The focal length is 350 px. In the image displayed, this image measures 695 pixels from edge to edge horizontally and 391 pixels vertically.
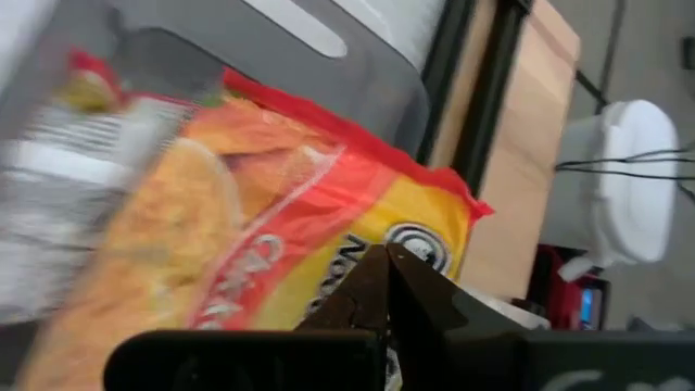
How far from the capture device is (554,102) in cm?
35.4

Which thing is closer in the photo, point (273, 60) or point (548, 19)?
point (273, 60)

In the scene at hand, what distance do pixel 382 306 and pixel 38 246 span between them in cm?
16.1

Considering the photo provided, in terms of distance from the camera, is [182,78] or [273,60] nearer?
[182,78]

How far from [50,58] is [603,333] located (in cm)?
21.4

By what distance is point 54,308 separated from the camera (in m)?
0.147

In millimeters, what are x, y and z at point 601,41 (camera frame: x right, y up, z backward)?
(1618, 999, -2230)

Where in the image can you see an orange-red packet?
(304, 227)

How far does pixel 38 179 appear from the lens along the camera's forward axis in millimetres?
151

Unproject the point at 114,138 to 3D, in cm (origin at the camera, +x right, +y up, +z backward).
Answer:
(-11.0, 2.8, -16.3)

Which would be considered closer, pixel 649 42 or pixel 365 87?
pixel 365 87

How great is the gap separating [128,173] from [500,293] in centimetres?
28.5

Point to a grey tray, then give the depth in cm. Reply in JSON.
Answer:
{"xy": [325, 65], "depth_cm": 22.6}

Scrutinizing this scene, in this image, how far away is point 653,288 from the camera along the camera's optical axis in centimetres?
207.6

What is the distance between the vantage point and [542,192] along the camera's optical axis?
341mm

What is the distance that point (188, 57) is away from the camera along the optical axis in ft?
0.606

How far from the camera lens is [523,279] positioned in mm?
320

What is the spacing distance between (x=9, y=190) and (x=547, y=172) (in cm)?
39.7

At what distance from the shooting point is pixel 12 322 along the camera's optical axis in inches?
5.63
